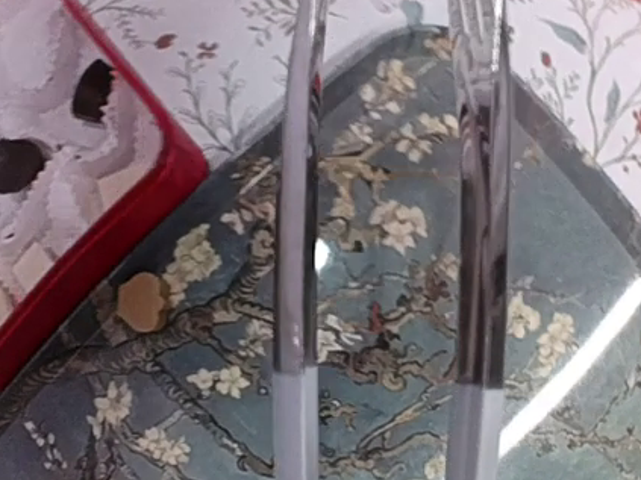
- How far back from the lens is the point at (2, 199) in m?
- 0.244 m.
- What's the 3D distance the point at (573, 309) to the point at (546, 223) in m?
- 0.046 m.
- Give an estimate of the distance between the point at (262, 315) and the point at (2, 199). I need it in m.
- 0.156 m.
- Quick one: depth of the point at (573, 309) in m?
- 0.235 m.
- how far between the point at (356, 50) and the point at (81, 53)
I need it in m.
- 0.150 m.
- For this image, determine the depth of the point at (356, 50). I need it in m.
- 0.260 m.
